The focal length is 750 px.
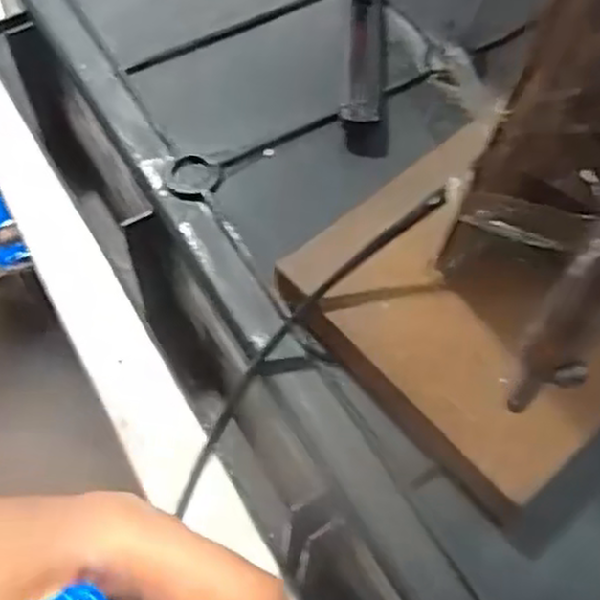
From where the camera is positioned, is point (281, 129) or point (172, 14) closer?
point (281, 129)

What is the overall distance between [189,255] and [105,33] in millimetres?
118

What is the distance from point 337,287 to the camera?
0.771 feet

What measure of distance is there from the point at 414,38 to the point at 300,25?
0.05m

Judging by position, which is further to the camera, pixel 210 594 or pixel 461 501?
pixel 461 501

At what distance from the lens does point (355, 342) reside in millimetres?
229

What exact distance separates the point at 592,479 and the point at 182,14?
0.24 meters

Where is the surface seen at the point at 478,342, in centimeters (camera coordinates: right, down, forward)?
(5.4, 1.3, 23.1)

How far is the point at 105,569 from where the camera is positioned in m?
0.17

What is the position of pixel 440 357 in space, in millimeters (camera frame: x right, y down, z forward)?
(42, 17, 227)

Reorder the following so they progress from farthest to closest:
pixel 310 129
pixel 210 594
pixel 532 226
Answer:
pixel 310 129 > pixel 532 226 > pixel 210 594

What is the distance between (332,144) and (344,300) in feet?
0.27

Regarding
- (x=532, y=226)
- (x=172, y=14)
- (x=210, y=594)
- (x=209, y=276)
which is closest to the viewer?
(x=210, y=594)

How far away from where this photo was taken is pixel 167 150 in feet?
0.93

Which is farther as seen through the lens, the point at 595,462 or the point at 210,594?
the point at 595,462

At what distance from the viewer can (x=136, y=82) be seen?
0.30m

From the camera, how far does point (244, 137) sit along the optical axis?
0.29 m

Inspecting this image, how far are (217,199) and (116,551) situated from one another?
0.14m

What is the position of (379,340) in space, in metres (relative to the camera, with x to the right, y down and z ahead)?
(0.024, 0.012, 0.228)

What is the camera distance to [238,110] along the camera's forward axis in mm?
297

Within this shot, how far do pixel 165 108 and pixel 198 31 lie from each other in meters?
0.04

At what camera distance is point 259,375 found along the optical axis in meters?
0.24

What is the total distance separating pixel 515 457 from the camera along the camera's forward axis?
21.2 centimetres
